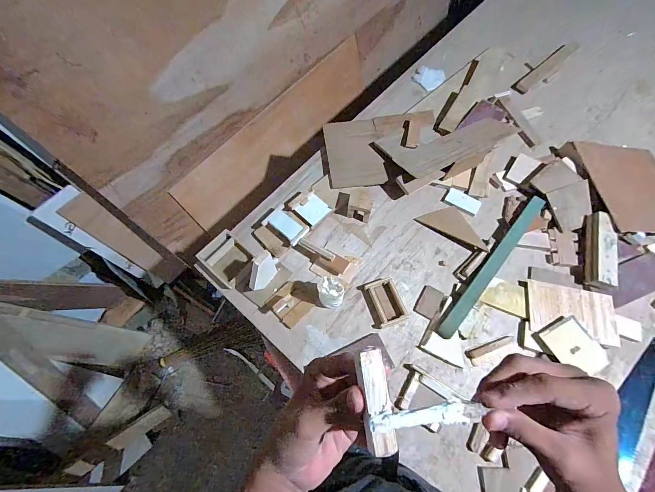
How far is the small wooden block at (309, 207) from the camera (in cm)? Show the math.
Opposite edges: (295, 195), (322, 220)
Physical size ≈ 11.2 cm
Size in the image = √((322 - 295)² + (220 - 195)²) = 37 px
Focal length ≈ 300 px
Depth = focal length · physical size / size in the image = 300 · 11.2 / 37 = 90.8 cm
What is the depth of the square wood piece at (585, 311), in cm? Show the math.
Opposite edges: (527, 304), (615, 321)
Physical size ≈ 23.1 cm
Size in the image = √((615 - 527)² + (321 - 304)²) = 90 px
Depth = focal length · physical size / size in the image = 300 · 23.1 / 90 = 77.0 cm
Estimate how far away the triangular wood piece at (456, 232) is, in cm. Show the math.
Opposite edges: (420, 215), (487, 252)
Physical size ≈ 22.6 cm
Size in the image = √((487 - 420)² + (252 - 215)²) = 77 px
Depth = focal length · physical size / size in the image = 300 · 22.6 / 77 = 88.1 cm
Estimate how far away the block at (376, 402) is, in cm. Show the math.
Opposite edges: (369, 348), (384, 457)
Physical size ≈ 7.9 cm
Size in the image = √((384 - 369)² + (457 - 348)²) = 110 px
Depth = focal length · physical size / size in the image = 300 · 7.9 / 110 = 21.5 cm
